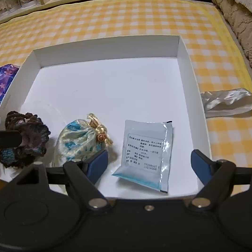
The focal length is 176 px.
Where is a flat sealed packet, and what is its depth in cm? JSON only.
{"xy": [147, 153], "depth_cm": 21.7}
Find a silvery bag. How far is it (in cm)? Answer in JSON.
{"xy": [230, 102], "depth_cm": 26.6}
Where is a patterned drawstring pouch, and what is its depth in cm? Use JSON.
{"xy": [78, 140], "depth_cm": 18.6}
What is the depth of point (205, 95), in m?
0.280
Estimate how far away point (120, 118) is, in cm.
25.9
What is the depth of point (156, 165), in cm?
20.8
